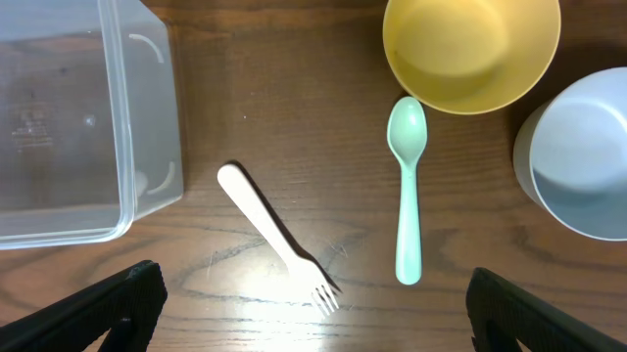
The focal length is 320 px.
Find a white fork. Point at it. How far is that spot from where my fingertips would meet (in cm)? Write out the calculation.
Where the fingertips would meet: pixel (310, 291), depth ~ 9.5 cm
White fork: pixel (308, 277), depth ~ 28.6 cm
Forward = object depth - fingertip depth = 28.6 - 9.5 = 19.1 cm
Right of the fingertips ~ -0.2 cm
Down from the fingertips ~ 5.8 cm
Distance = sqrt(forward**2 + right**2 + down**2) = sqrt(19.1**2 + (-0.2)**2 + 5.8**2) = 20.0 cm
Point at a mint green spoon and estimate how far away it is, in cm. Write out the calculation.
Pixel: (408, 121)
Edge pixels: (407, 97), (407, 284)
Apparent size = 284 - 97 = 187 px
Actual size ~ 16.0 cm
Depth = focal length * actual size / apparent size = 320 * 16.0 / 187 = 27.4 cm
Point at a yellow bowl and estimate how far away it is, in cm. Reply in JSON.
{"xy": [471, 48], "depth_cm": 26.3}
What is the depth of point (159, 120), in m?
0.257
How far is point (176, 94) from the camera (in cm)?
28.5
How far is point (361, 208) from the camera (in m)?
0.281
